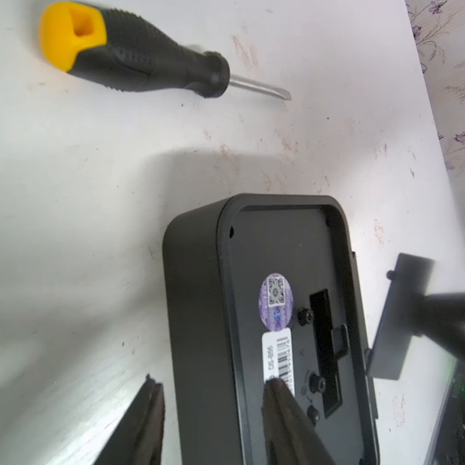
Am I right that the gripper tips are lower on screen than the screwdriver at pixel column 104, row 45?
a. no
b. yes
b
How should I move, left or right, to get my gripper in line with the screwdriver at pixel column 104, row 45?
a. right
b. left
b
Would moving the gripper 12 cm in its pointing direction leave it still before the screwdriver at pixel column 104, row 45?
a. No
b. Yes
a
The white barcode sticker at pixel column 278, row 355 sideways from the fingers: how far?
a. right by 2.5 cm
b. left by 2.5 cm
a
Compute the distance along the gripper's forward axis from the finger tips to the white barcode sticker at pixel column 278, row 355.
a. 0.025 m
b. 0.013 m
a
